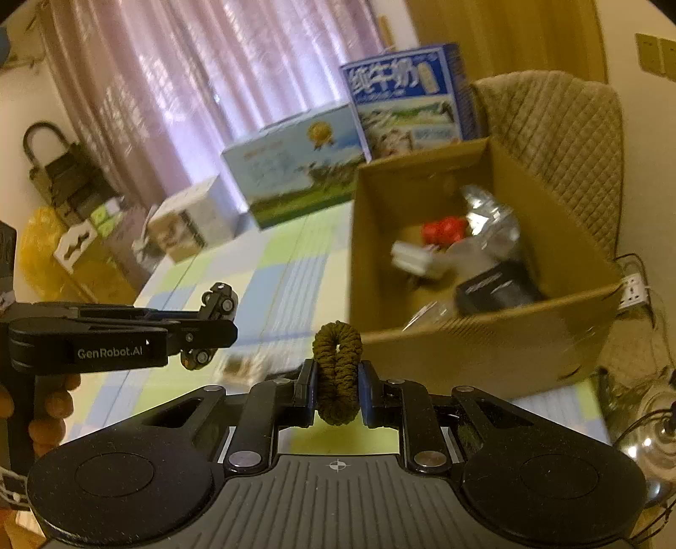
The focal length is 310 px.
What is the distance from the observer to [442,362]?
0.216m

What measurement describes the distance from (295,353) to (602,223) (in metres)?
0.844

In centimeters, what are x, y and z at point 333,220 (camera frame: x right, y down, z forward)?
(-0.9, -14.3, 61.8)

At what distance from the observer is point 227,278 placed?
0.593 metres

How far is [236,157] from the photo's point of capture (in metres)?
0.570

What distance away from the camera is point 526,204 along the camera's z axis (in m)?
0.327

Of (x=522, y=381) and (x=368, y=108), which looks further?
(x=368, y=108)

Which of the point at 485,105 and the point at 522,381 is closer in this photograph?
the point at 522,381

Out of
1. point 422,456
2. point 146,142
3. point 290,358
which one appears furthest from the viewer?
point 146,142

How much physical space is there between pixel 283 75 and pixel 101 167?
136.1 centimetres

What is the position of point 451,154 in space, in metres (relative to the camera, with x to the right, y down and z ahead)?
(0.169, -0.205, 0.416)

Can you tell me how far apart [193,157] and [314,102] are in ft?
2.385

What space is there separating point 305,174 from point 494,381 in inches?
20.72

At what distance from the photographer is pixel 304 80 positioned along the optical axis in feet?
4.094

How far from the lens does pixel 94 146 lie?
56.13 inches

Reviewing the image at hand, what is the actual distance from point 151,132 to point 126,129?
0.189m

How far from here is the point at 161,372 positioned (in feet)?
1.487

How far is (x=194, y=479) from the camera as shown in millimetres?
48

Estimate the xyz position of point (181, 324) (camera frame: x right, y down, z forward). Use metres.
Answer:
(-0.088, 0.018, 0.164)

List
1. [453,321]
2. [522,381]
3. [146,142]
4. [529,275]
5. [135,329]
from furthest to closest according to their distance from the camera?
[146,142]
[529,275]
[522,381]
[453,321]
[135,329]

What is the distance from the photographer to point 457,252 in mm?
387

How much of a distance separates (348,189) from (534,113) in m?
0.457

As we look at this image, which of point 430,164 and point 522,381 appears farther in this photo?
point 430,164
